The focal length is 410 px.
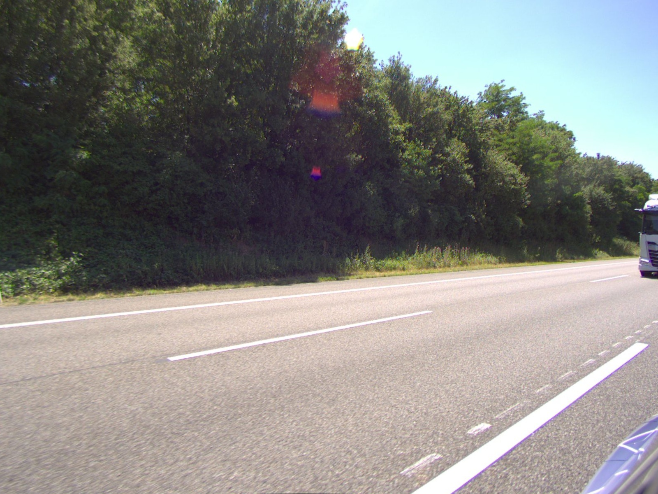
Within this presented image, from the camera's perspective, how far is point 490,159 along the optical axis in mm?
36829

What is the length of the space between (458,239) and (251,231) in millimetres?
18832

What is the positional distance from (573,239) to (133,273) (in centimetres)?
5219

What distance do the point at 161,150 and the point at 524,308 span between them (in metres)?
13.9

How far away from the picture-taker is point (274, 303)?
32.4 feet

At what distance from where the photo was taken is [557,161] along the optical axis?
42.2m

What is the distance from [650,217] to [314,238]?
16270 millimetres

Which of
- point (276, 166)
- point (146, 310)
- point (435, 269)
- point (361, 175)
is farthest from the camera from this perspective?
point (361, 175)

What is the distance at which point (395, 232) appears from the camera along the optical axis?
2691cm

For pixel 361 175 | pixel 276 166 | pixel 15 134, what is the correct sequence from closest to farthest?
pixel 15 134
pixel 276 166
pixel 361 175

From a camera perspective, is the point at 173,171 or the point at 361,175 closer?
the point at 173,171

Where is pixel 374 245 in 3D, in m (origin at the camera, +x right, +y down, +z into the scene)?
(2.73, -0.06, 25.15)

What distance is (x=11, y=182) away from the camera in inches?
550

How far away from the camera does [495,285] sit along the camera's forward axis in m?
14.6

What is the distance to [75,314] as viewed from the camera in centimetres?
809

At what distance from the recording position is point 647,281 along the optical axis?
55.1 feet

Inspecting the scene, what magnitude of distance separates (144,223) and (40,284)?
5.47m

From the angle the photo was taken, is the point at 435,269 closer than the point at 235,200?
No

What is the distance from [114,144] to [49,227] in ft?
13.1

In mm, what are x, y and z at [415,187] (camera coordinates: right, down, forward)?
(6154, -4109, 29647)

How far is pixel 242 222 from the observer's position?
63.3 feet

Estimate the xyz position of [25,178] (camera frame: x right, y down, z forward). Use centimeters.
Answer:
(-1124, -244, 1446)

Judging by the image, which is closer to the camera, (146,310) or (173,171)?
(146,310)
